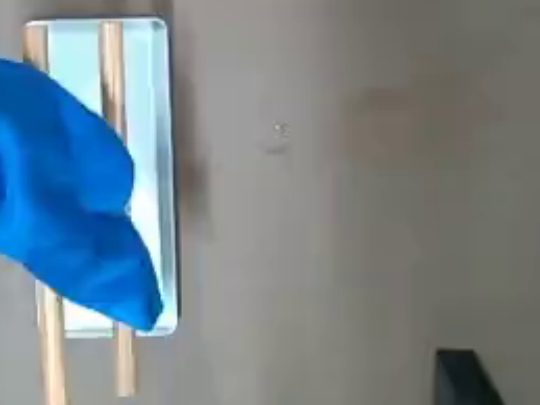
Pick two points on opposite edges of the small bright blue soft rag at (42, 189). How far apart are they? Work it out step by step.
Physical size ~ 9.3 cm
Edge pixels: (15, 260), (77, 101)
Apparent size = sqrt((77 - 15)**2 + (260 - 101)**2) = 171 px
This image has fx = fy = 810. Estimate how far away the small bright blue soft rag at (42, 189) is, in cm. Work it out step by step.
Distance = focal length * physical size / apparent size = 810 * 9.3 / 171 = 44.1 cm
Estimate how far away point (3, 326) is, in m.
0.624
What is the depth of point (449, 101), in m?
0.605
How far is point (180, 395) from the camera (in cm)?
63.1
